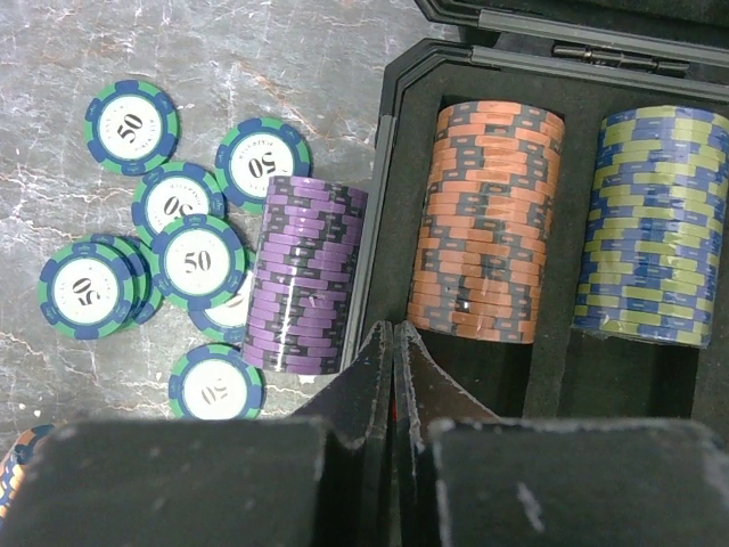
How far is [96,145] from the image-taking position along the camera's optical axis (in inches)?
8.45

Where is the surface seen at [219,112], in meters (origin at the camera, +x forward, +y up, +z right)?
(0.213, 0.068, -0.061)

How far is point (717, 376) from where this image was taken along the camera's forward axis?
5.64 inches

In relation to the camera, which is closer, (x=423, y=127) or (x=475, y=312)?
(x=475, y=312)

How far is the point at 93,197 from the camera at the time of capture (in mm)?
218

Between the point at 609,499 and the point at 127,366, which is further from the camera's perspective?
the point at 127,366

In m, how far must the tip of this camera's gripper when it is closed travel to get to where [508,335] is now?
0.034

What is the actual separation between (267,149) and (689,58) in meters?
0.155

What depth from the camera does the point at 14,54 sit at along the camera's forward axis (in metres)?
0.221

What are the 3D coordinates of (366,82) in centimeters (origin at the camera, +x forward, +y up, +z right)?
(20.8, 8.0, 0.1)

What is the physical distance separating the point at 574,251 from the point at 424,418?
0.313ft

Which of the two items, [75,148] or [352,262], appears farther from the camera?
[75,148]

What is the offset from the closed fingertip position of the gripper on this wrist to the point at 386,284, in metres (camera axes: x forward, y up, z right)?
(0.004, 0.014, -0.002)

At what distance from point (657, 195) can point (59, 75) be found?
238 millimetres

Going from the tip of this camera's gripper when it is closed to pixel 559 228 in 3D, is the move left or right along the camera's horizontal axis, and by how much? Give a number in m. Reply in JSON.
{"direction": "right", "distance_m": 0.052}

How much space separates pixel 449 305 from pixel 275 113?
0.124m

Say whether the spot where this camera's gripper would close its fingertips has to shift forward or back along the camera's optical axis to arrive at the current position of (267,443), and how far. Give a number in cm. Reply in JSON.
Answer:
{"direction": "back", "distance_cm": 11.6}

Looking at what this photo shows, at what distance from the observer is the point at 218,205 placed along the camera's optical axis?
21.0 centimetres

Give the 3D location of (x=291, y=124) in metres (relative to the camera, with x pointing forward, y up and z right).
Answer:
(0.211, 0.063, -0.030)

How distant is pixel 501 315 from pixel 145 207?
157mm

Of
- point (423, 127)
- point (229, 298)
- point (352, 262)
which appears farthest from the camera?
point (229, 298)

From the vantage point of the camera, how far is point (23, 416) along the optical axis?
0.221m

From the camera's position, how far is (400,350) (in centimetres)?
11.6

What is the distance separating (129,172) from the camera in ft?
0.701

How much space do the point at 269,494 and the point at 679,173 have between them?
143 millimetres

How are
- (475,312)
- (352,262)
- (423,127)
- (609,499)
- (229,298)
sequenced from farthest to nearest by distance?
(229,298), (352,262), (423,127), (475,312), (609,499)

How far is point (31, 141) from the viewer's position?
0.723 ft
